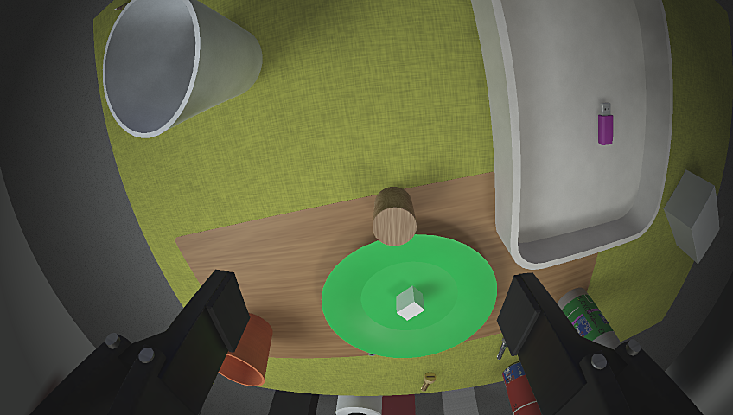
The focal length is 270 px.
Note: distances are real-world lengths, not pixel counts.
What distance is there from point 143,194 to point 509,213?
1.315 ft

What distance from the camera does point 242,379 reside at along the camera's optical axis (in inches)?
11.44

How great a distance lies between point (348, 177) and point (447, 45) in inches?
5.52

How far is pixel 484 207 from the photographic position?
0.240 metres

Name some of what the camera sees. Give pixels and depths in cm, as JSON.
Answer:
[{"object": "tray", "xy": [562, 122], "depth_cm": 19.5}, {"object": "plug", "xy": [605, 124], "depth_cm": 18.0}, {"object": "block", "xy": [410, 303], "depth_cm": 26.1}, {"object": "bottle", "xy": [588, 318], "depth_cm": 23.4}, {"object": "cup", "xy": [166, 62], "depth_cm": 15.1}, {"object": "cylinder", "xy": [393, 217], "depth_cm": 20.3}]

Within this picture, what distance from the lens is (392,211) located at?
0.201 meters

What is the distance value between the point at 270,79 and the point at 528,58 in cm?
21.9

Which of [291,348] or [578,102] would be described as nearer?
[578,102]

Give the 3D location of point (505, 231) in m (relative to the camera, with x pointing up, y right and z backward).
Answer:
(-0.021, 0.123, -0.220)

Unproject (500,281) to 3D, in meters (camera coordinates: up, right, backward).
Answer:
(-0.084, 0.153, -0.278)

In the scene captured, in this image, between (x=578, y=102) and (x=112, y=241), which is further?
(x=112, y=241)

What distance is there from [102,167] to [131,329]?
1599 millimetres

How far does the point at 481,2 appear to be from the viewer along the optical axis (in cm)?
14.7

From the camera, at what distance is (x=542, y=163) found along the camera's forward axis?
0.214m

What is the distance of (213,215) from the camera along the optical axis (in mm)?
264

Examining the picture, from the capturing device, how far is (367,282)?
28.1 centimetres

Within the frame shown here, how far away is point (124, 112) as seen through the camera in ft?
0.391

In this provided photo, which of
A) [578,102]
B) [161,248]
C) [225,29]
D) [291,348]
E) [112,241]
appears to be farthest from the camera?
[112,241]
